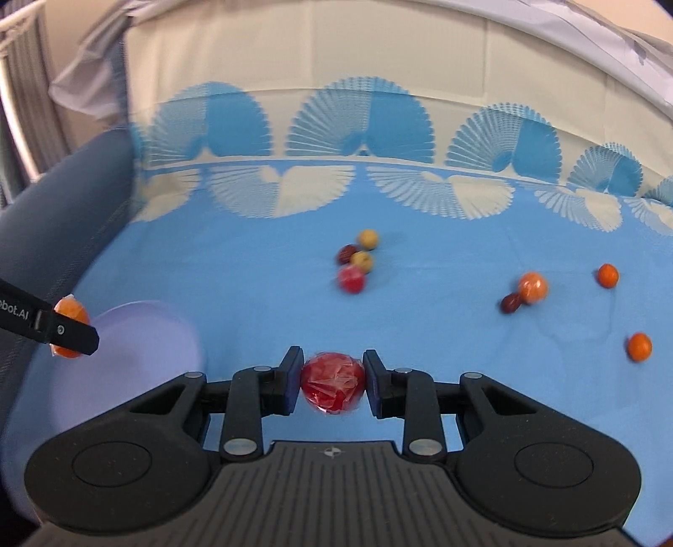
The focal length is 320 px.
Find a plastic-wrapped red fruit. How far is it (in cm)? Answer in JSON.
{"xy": [333, 381], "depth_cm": 12.4}
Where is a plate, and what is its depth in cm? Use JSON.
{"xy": [160, 337], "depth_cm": 31.4}
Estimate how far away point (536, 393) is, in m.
0.25
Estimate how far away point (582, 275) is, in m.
0.36
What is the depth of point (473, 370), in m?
0.28
